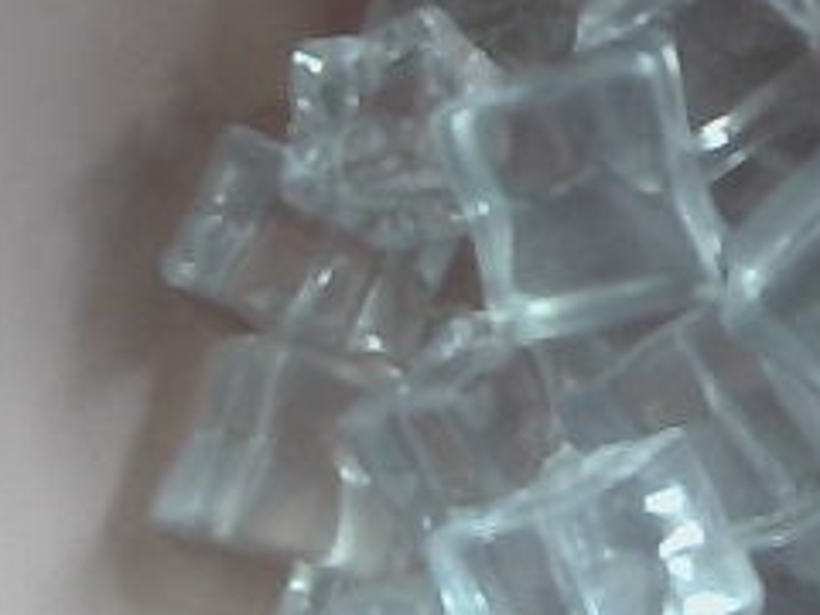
Query: Let's figure out how wide the ice at (575, 169) is. In cm, please.
Result: 2.3 cm
Query: Camera distance of the ice at (575, 169)?
(1) 53.8 cm
(2) 28.8 cm
(3) 15.4 cm
Result: (3)
